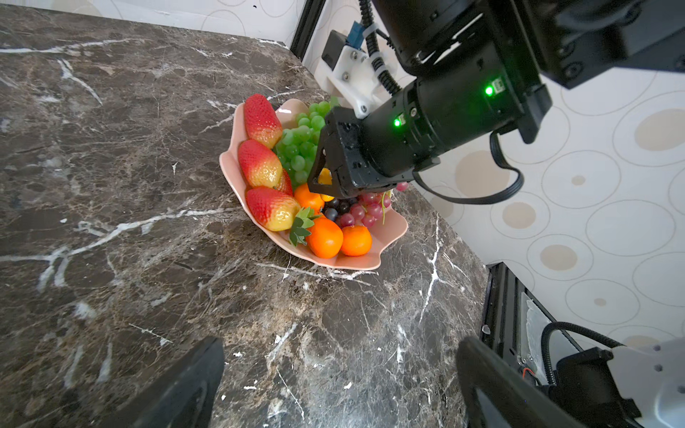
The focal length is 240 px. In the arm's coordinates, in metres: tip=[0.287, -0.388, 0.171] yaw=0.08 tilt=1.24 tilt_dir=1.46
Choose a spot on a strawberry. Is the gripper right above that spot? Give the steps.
Strawberry: pixel (262, 123)
Where the gripper would land: (243, 399)
Error right in the image: about -0.055 m, after correcting for the viewing angle (in raw pixels, the point is right of the landing spot)
Error up in the image: about 0.229 m
Image right, in the arm's axes = (cos(yaw), sin(yaw)) = (cos(0.08), sin(0.08)) = (0.997, 0.080)
Image up, in the arm's axes = (-sin(yaw), cos(yaw)) = (-0.080, 0.997)
Move = error right * image right + error up * image up = -0.055 * (0.997, 0.080) + 0.229 * (-0.080, 0.997) = (-0.073, 0.224) m
Goal = tip + move = (0.287, -0.388) + (-0.073, 0.224) = (0.214, -0.164) m
Length of the move = sqrt((-0.073)^2 + 0.224^2) = 0.236 m
Lined up (within 0.02 m)? 0.236 >= 0.02, so no
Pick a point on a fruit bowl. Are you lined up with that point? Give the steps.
Fruit bowl: pixel (389, 232)
Where the gripper would land: (243, 399)
Error right in the image: about 0.136 m
Error up in the image: about 0.171 m
Image right, in the arm's axes = (cos(yaw), sin(yaw)) = (cos(0.08), sin(0.08)) = (0.997, 0.080)
Image up, in the arm's axes = (-sin(yaw), cos(yaw)) = (-0.080, 0.997)
Move = error right * image right + error up * image up = 0.136 * (0.997, 0.080) + 0.171 * (-0.080, 0.997) = (0.122, 0.181) m
Goal = tip + move = (0.287, -0.388) + (0.122, 0.181) = (0.409, -0.207) m
Length of the move = sqrt(0.122^2 + 0.181^2) = 0.218 m
Lined up (within 0.02 m)? 0.218 >= 0.02, so no
